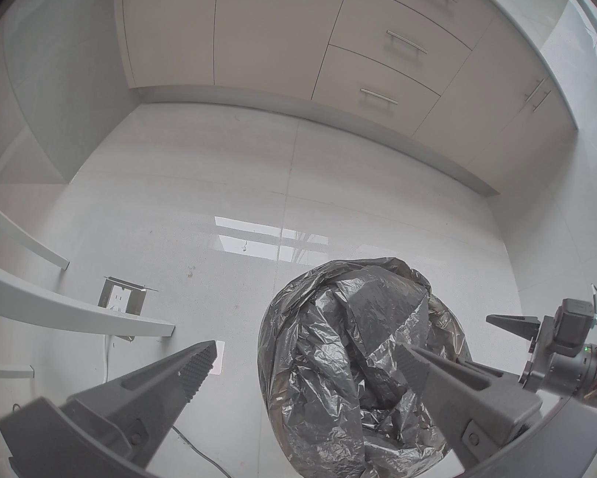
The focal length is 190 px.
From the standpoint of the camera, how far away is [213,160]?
0.540m

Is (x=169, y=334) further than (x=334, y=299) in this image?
Yes

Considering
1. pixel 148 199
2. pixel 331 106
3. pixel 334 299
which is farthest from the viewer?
pixel 331 106

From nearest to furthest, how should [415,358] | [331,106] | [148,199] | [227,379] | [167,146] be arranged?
[415,358] < [227,379] < [148,199] < [167,146] < [331,106]

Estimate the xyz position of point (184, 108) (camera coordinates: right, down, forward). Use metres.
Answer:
(-0.484, -0.563, 0.649)

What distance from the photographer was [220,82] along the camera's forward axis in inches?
22.45

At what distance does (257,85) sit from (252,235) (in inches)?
22.75

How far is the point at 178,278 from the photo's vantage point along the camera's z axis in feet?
1.206

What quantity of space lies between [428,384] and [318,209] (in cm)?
50.0

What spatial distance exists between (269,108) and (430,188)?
79.2 cm

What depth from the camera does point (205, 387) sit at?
11.12 inches

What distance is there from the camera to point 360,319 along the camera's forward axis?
14.3 centimetres

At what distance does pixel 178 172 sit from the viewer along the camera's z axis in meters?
0.495

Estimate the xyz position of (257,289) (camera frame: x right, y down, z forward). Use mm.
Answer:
(-90, 109, 396)

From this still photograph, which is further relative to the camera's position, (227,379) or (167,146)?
(167,146)

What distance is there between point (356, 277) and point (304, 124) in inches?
30.10

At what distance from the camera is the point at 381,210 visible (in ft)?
1.955

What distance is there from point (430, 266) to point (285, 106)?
81.4 cm

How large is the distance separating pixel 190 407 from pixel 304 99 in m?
0.959

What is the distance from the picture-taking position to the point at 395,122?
65.1cm

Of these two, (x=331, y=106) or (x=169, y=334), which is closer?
(x=169, y=334)

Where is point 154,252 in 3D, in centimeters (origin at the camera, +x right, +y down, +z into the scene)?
(-33.3, 2.8, 37.8)

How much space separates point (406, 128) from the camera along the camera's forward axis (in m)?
0.662
